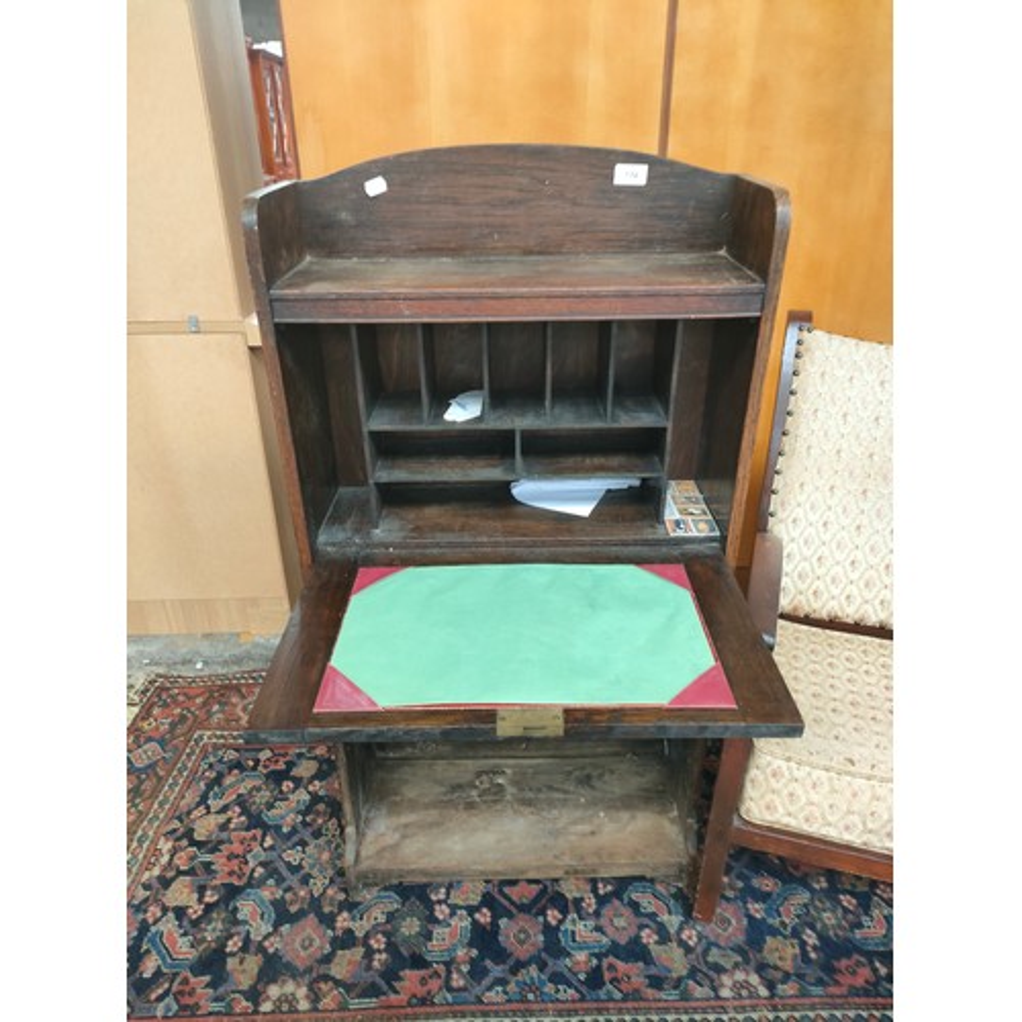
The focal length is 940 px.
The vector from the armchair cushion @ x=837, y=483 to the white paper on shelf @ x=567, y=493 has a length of 44.3 centimeters.
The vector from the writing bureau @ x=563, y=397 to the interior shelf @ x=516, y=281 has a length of 25.3 centimeters.
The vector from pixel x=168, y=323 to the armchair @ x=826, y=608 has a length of 123.5 centimeters.
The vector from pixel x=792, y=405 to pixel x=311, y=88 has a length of 90.5 centimeters.
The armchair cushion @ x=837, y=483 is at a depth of 152.7 centimeters.
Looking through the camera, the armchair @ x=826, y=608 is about 155.1 centimeters away.
